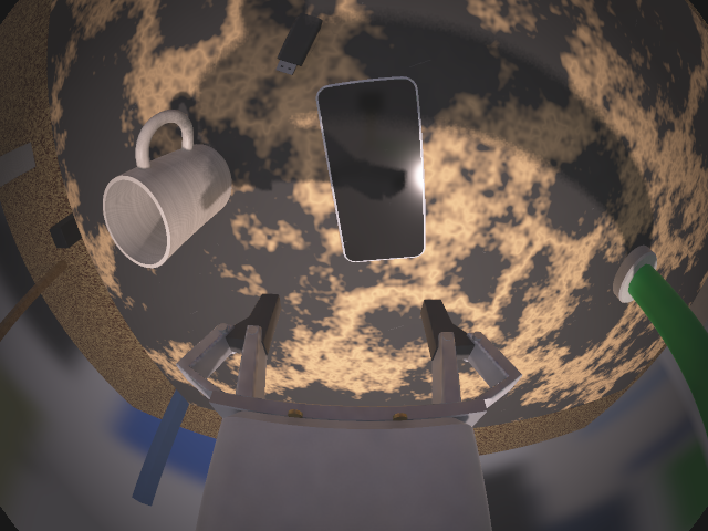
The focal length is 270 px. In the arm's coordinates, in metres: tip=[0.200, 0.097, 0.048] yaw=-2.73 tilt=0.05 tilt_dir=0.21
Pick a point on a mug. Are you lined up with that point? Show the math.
Mug: pixel (174, 190)
Going straight down, the gripper lands at: (359, 219)
Offset right in the image: about -0.119 m
Offset up in the image: about 0.050 m
Image right, in the arm's axes = (cos(yaw), sin(yaw)) = (cos(-2.73), sin(-2.73)) = (-0.916, -0.400)
Image up, in the arm's axes = (-sin(yaw), cos(yaw)) = (0.400, -0.916)
Move = offset right * image right + offset up * image up = -0.119 * (-0.916, -0.400) + 0.050 * (0.400, -0.916) = (0.129, 0.002) m
Goal = tip + move = (0.200, 0.097) + (0.129, 0.002) = (0.329, 0.099) m
Distance to move = sqrt(0.129^2 + 0.002^2) = 0.129 m
Lined up (within 0.02 m)? 0.129 >= 0.02, so no
